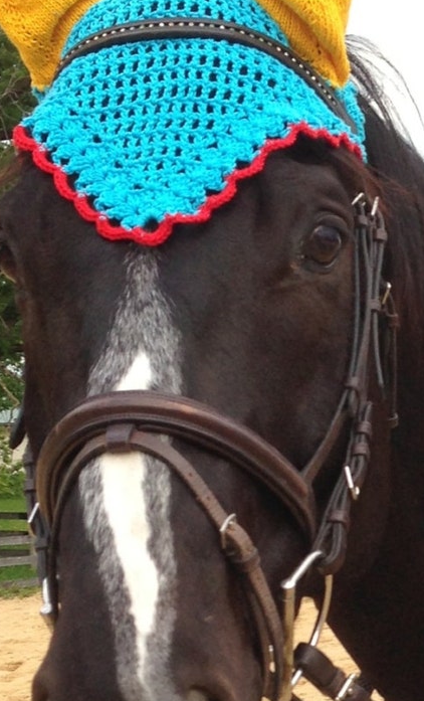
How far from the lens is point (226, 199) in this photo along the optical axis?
5.63 feet

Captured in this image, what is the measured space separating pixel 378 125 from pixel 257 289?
68cm

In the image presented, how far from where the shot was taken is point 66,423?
1589 mm

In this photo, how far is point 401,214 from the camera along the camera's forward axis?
2146 mm

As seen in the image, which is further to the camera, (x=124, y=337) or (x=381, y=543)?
(x=381, y=543)

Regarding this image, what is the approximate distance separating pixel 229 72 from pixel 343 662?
7531 mm

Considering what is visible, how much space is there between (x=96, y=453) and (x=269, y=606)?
328 millimetres

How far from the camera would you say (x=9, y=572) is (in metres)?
17.4

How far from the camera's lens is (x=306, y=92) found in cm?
191

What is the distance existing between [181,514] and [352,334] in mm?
501

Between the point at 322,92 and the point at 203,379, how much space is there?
637mm

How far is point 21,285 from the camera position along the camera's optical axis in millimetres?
1895

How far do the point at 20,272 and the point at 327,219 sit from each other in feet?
1.68

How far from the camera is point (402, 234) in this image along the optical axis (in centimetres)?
213

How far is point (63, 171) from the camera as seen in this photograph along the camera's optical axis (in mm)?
1823

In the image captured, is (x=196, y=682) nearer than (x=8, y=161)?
Yes

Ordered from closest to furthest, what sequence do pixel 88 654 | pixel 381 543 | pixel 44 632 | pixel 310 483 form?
pixel 88 654 → pixel 310 483 → pixel 381 543 → pixel 44 632

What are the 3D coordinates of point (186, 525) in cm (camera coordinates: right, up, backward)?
(-3, -23, -151)

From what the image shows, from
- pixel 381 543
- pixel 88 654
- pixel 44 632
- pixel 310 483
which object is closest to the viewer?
pixel 88 654

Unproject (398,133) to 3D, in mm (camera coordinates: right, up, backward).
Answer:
(372, 434, -2281)

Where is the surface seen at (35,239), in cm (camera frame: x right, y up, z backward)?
(-29, 18, -184)

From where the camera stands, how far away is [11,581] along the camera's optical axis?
1616 centimetres
